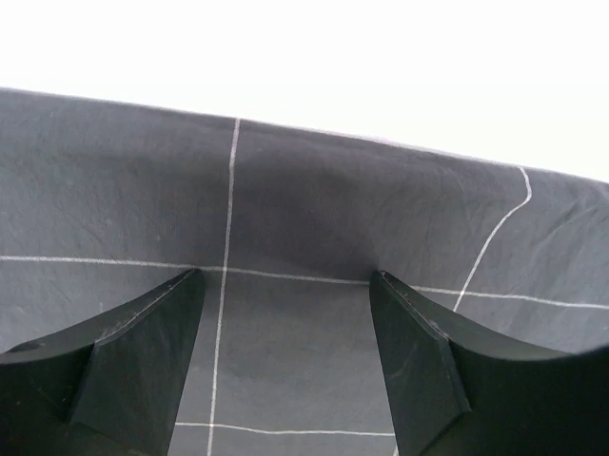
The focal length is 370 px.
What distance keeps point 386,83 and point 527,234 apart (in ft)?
0.280

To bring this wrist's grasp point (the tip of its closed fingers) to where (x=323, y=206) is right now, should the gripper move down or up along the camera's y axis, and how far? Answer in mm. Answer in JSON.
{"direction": "up", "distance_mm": 27}

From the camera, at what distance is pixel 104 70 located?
0.119 metres

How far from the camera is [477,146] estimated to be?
5.31 inches

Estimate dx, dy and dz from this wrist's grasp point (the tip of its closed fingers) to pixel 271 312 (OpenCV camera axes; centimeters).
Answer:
(-0.7, 1.6, 0.5)

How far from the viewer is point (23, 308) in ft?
0.479

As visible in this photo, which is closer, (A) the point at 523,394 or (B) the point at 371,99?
(A) the point at 523,394

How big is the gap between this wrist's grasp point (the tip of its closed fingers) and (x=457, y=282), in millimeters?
71

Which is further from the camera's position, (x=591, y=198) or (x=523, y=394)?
(x=591, y=198)

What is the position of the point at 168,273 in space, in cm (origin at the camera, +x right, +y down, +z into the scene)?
(-5.2, 1.5, 14.5)

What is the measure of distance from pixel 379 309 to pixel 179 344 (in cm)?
6.9

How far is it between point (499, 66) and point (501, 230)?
0.062 metres

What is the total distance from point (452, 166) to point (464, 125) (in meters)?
0.015

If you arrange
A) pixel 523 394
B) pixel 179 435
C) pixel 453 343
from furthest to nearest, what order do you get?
pixel 179 435
pixel 453 343
pixel 523 394

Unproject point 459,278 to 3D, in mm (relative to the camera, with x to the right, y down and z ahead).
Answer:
(66, 19, 155)

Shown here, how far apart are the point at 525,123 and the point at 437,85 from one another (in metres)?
0.037

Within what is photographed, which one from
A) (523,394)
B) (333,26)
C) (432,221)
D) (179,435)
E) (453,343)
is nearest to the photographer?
(523,394)

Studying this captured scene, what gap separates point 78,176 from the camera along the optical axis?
0.130m

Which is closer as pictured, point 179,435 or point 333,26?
point 333,26

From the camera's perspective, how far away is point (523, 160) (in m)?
0.138

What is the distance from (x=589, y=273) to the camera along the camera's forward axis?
0.159m

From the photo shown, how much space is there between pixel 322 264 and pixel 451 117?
71mm

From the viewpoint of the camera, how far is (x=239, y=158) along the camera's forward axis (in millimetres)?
130

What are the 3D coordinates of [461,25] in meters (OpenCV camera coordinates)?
(0.052, -0.067, 0.118)

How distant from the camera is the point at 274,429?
180mm

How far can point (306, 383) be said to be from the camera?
170mm

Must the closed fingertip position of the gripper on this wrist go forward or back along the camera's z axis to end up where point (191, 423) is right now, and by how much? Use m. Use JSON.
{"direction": "forward", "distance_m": 0.025}
